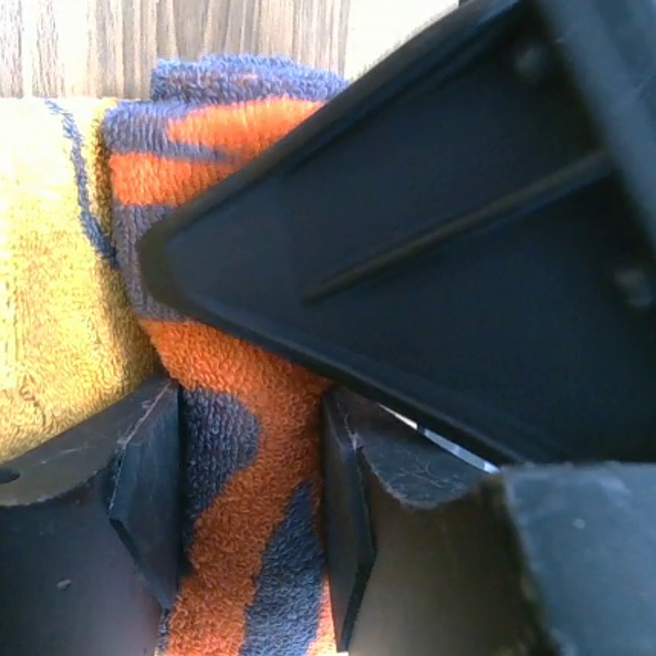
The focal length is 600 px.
Operator: Need the left-right offset of the towel seen at (254,600) wrt the fingertips. Measure in millimeters. Roughly is fine.
Robot: My estimate is 2 mm to the right.
